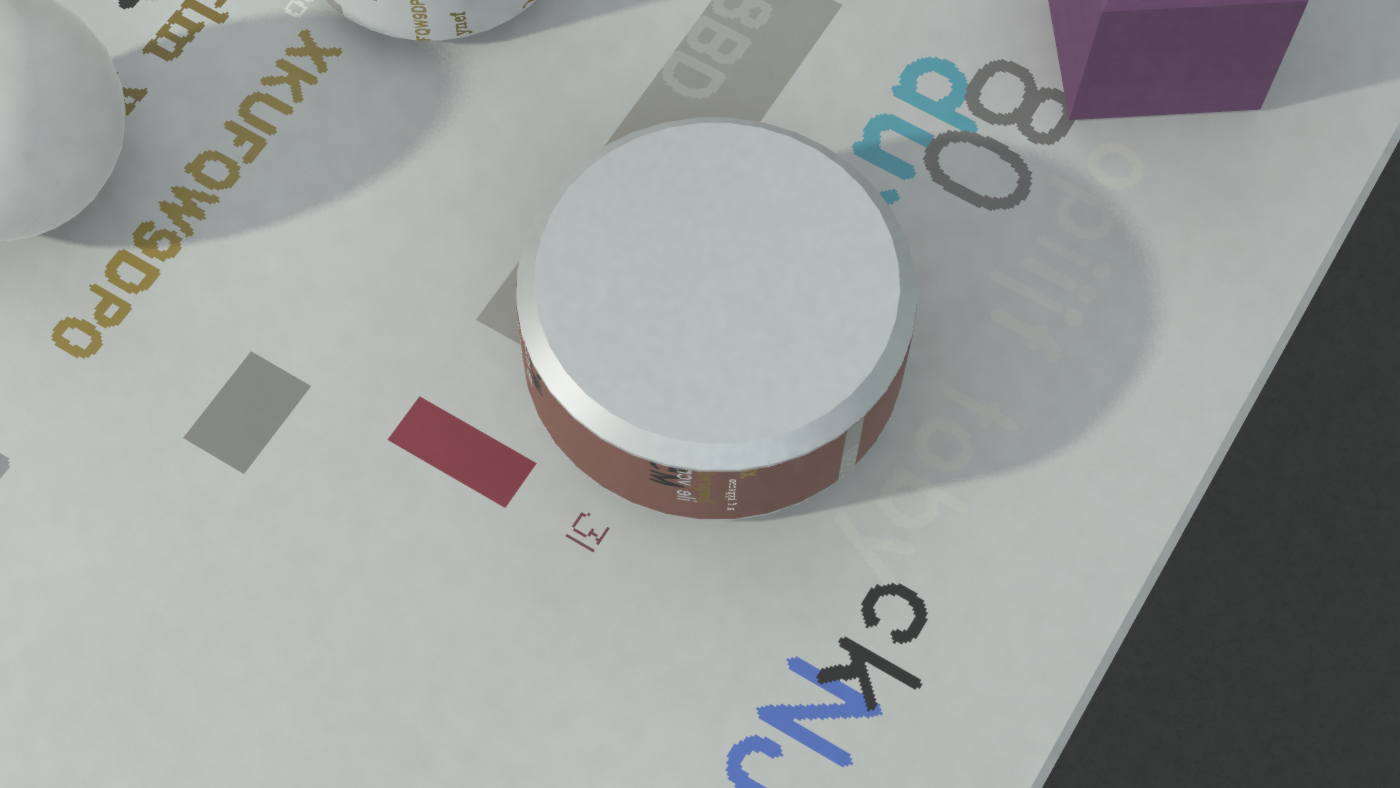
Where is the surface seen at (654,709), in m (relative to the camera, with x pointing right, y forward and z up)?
(-0.009, 0.462, -0.066)

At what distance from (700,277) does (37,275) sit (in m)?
0.155

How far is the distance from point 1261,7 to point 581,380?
0.173 meters

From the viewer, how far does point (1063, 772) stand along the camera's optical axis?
1.172 meters

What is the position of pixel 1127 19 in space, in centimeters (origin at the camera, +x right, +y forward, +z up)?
(9.4, 49.0, 8.3)

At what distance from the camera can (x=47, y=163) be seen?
0.471 meters

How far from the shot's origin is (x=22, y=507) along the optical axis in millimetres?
480

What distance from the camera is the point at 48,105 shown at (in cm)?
46.8

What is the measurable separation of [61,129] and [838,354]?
17.1cm

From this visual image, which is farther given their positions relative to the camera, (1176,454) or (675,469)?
(1176,454)

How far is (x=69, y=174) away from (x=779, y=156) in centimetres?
15.3

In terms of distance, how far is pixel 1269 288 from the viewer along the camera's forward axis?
1.667 feet

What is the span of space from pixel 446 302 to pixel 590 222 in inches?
1.91

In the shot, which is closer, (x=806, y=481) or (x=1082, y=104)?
(x=806, y=481)

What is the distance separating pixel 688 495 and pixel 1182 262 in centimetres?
13.3

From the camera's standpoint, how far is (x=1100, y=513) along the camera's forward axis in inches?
19.02

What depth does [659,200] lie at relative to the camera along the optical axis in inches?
18.70

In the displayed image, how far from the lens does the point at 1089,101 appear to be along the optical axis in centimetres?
51.9

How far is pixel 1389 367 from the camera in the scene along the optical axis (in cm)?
128.0

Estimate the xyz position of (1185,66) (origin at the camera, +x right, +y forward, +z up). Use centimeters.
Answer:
(11.1, 50.8, 7.5)

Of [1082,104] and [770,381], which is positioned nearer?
[770,381]
